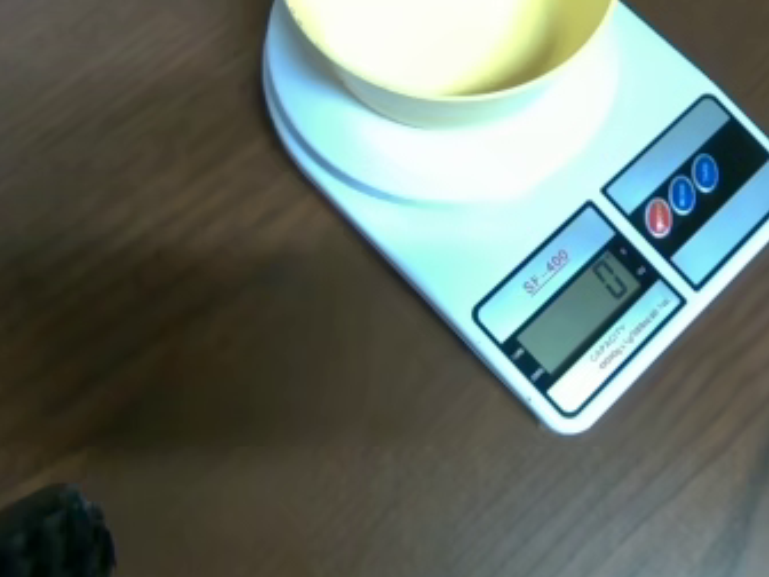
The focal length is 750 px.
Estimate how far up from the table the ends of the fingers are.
0.191 meters
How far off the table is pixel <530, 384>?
0.018 meters
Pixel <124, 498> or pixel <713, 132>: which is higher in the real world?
Pixel <713, 132>
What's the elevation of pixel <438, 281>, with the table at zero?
0.022 meters
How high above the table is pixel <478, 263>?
0.023 meters
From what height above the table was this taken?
0.292 meters
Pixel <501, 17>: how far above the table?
0.042 meters
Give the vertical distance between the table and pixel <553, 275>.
0.020 meters
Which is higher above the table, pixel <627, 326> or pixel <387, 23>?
Pixel <387, 23>
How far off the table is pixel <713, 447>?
0.000 meters
